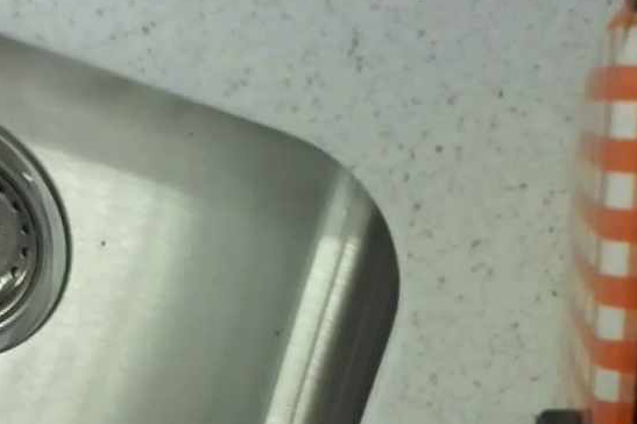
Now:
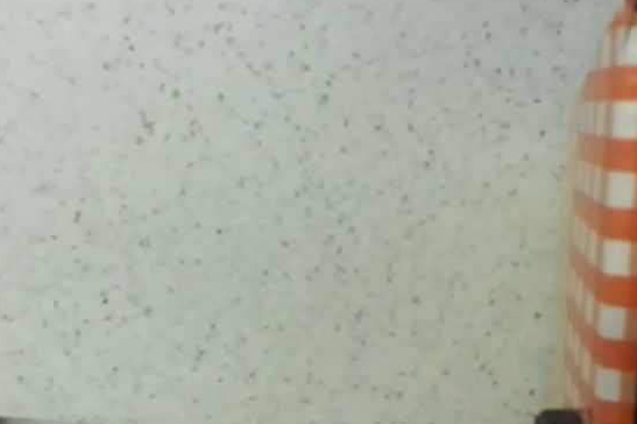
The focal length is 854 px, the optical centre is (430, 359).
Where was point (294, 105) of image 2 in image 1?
out of view
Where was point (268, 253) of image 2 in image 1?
out of view
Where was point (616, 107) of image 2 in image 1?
moved
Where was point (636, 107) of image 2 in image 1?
moved
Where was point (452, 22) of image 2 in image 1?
out of view
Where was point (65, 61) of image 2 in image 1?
out of view
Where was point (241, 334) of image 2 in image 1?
out of view
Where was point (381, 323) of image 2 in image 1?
out of view
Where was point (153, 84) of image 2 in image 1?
out of view
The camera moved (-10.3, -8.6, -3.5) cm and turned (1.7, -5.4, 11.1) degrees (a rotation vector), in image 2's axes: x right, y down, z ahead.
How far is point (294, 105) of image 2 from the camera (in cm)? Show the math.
Match in image 1: out of view, so can't triangulate
Depth ~ 23.2 cm
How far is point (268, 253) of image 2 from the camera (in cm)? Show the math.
Match in image 1: out of view, so can't triangulate
Depth ~ 24.3 cm
